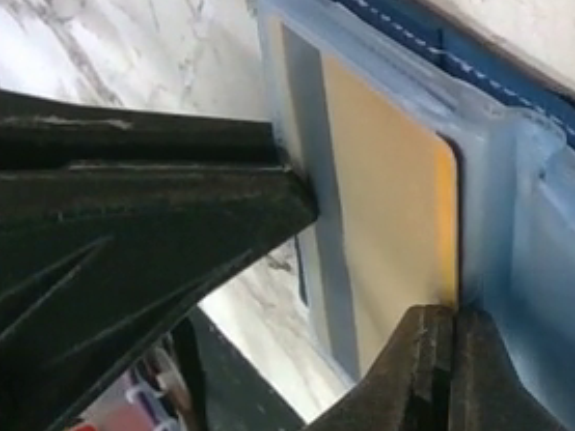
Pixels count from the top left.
> how far away is the spot at pixel (316,137) from the camera in this shot
It's 160 mm away.
> Work out whether the spot at pixel (84,19) or the spot at pixel (165,251) is the more distant one.
It's the spot at pixel (84,19).
> Quick one: depth of the spot at pixel (466,56)?
Its depth is about 125 mm.
